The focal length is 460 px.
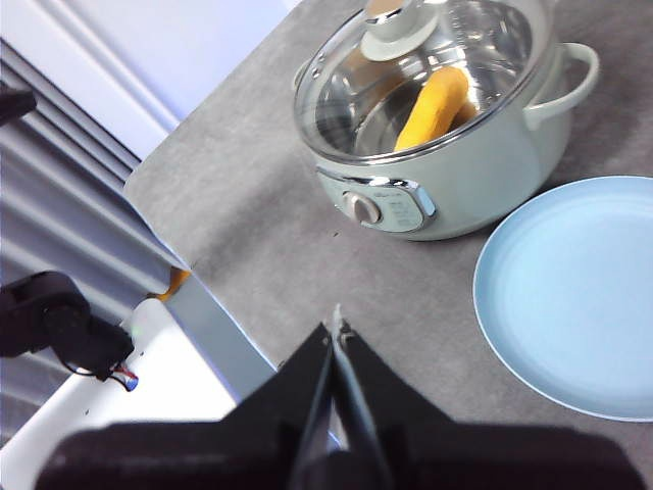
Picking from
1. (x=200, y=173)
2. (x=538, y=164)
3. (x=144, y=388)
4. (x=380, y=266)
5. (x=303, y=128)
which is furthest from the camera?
(x=200, y=173)

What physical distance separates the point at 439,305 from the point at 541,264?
0.094 metres

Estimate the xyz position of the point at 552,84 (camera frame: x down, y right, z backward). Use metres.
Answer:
(-0.121, 0.165, -0.350)

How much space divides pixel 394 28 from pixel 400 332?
0.264 metres

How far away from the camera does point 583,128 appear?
1.488 feet

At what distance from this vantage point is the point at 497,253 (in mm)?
407

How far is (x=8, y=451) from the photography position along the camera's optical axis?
579mm

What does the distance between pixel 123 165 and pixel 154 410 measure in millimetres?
1138

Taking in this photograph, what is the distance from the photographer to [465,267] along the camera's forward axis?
43.1 cm

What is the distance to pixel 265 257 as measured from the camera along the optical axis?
0.560 meters

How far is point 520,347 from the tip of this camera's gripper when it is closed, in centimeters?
27.9

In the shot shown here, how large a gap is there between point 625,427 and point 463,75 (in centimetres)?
33.4

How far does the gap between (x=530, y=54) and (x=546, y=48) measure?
19 millimetres

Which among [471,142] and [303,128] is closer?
[471,142]

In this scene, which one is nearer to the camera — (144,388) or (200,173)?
(144,388)

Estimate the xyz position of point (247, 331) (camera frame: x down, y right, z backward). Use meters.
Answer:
(0.098, -0.097, -0.511)

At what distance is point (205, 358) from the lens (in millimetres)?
523

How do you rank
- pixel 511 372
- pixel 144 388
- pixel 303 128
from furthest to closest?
pixel 144 388
pixel 303 128
pixel 511 372

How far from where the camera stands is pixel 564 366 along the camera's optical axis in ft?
1.130

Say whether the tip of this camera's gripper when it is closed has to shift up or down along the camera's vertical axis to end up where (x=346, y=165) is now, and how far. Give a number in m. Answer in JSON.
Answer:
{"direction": "up", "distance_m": 0.091}

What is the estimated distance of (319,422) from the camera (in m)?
0.099

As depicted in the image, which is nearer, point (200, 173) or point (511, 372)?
point (511, 372)

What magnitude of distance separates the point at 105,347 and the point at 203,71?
1130mm

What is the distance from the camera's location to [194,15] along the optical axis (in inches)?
52.90

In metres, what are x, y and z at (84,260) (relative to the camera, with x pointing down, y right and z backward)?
(0.056, -0.804, -1.486)

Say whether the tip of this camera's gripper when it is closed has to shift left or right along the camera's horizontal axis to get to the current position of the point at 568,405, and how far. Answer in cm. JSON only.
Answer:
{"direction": "right", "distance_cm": 16.0}

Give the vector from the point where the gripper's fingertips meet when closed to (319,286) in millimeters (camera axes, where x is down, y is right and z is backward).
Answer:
(21, -16, -365)
